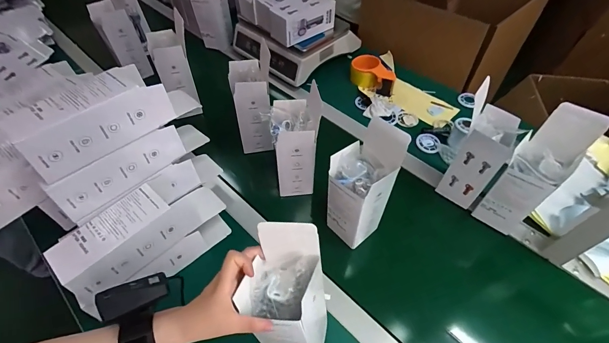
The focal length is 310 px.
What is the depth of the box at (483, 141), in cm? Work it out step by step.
Edges: (489, 75), (438, 193)
True size ≈ 23.7 cm
Apparent size = √((489 - 438)² + (193 - 75)²) = 129 px
Depth = focal length · true size / apparent size = 310 · 23.7 / 129 = 57.0 cm
